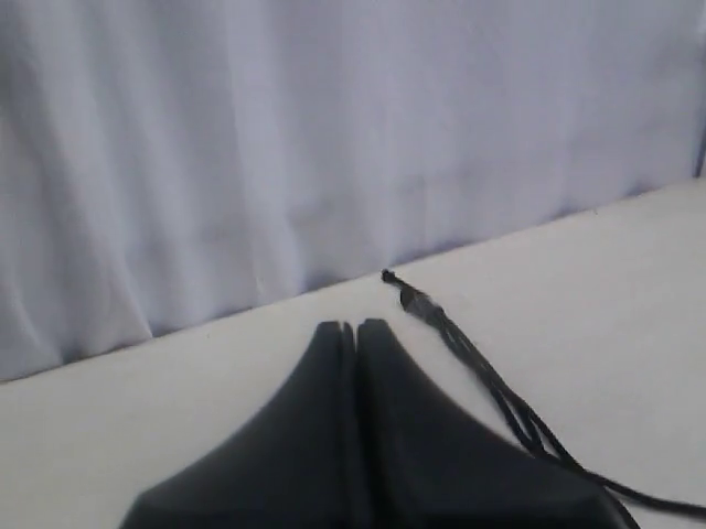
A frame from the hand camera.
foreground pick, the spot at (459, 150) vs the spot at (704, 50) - The spot at (459, 150).
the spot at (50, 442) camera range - 52.2 centimetres.
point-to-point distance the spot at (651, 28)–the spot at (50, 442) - 93.5 centimetres.
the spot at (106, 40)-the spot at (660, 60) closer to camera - The spot at (106, 40).
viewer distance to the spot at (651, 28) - 81.2 centimetres.
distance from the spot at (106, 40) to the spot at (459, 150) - 45.6 centimetres.
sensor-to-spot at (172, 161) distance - 59.5 centimetres.
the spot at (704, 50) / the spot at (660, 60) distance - 10.1 centimetres.
